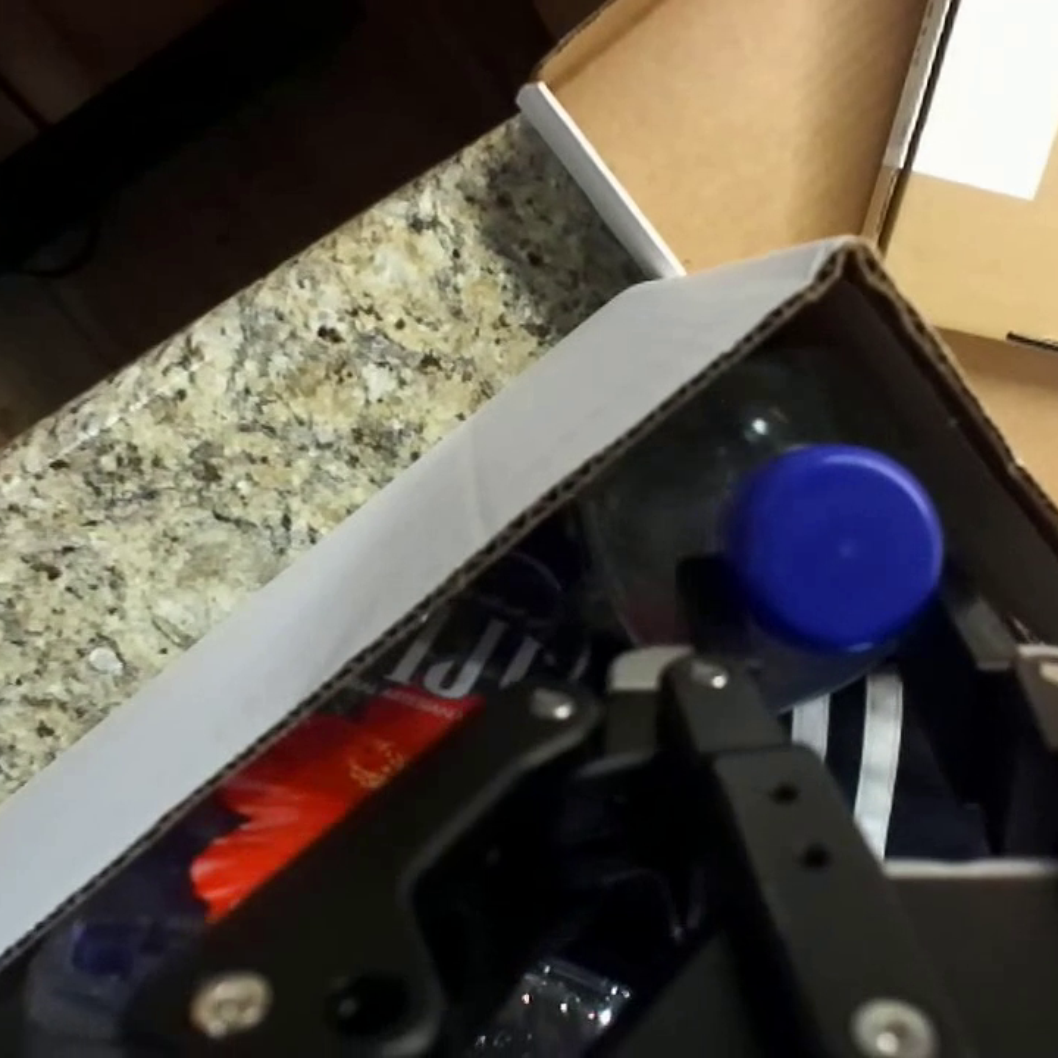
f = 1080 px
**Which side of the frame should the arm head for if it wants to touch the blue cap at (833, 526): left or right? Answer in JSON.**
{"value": "right"}

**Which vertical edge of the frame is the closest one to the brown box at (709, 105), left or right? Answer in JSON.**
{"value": "right"}

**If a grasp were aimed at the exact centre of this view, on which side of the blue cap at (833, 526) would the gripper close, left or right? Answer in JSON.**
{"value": "left"}

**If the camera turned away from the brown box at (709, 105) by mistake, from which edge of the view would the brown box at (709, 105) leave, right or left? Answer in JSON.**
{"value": "right"}

